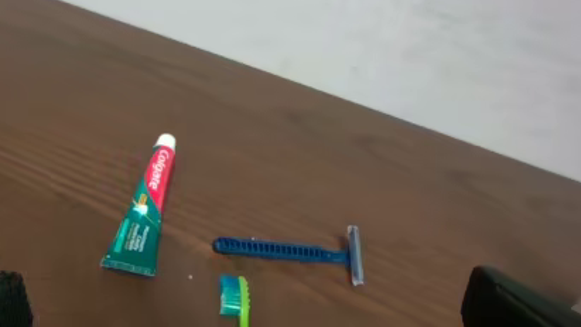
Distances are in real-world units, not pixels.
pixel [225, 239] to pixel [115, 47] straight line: 333 mm
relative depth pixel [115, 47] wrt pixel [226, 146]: 95 mm
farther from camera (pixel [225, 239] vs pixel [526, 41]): pixel [526, 41]
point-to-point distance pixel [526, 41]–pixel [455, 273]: 313 mm
